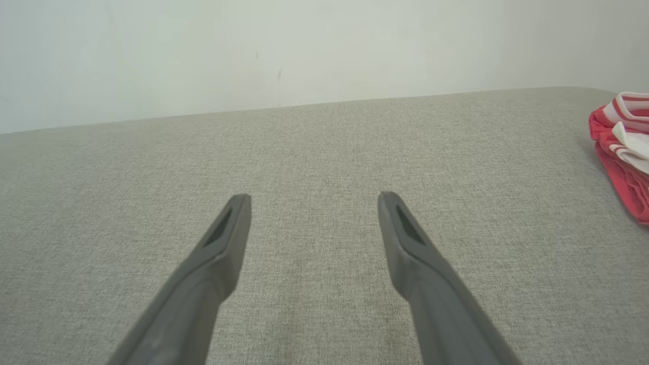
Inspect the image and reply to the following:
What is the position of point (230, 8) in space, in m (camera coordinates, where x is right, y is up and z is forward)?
(-0.155, 0.287, 0.534)

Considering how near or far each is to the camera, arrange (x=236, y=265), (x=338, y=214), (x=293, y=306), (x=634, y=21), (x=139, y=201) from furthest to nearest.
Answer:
(x=634, y=21) > (x=139, y=201) > (x=338, y=214) > (x=293, y=306) > (x=236, y=265)

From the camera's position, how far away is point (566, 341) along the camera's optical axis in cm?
14.6

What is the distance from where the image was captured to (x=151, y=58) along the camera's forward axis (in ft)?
1.911

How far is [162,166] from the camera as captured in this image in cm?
30.4

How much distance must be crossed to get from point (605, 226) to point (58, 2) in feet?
2.631

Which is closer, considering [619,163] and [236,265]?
[236,265]

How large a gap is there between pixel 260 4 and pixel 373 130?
13.65 inches

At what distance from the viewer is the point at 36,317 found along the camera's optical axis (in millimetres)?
182

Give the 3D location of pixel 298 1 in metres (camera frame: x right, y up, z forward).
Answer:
(-0.041, 0.291, 0.521)

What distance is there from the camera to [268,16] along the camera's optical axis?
53.5 cm

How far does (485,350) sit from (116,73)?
726 mm

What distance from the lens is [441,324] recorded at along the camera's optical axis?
0.067 m

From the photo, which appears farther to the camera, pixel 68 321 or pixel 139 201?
pixel 139 201

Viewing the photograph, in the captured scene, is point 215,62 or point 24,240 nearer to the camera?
point 24,240

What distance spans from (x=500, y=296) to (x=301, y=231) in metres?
0.124

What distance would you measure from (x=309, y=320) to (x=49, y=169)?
0.326 m

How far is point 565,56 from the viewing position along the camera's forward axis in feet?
1.735

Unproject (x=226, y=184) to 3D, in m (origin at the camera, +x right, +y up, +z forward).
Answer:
(-0.081, -0.002, 0.266)

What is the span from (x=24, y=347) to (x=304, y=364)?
159 millimetres

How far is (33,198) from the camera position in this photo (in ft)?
0.910

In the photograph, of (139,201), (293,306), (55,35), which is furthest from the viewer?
(55,35)

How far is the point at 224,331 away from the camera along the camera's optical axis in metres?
0.166
